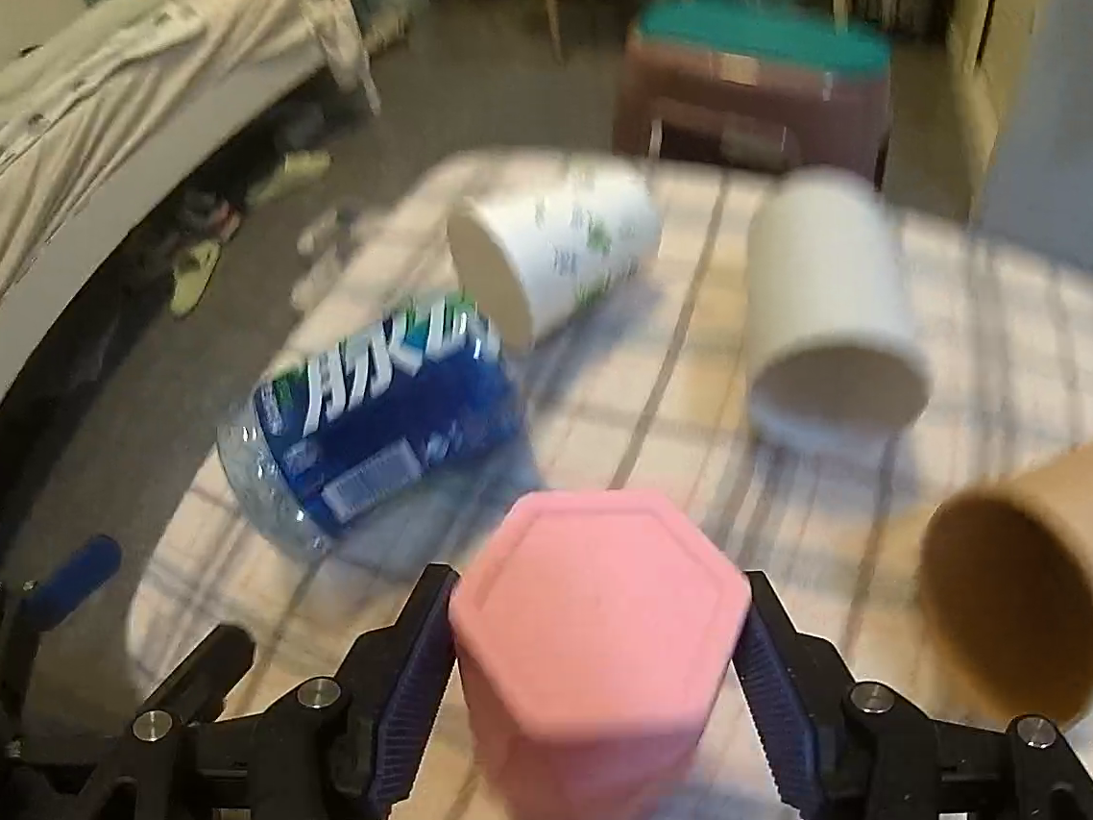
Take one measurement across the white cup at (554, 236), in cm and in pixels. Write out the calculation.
Actual size ≈ 5.6 cm
Endpoints: (523, 191), (597, 296)
Apparent size = √((597 − 523)² + (296 − 191)²) = 128 px
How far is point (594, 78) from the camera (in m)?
1.510
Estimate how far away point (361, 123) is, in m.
1.510
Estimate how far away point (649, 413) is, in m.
0.249
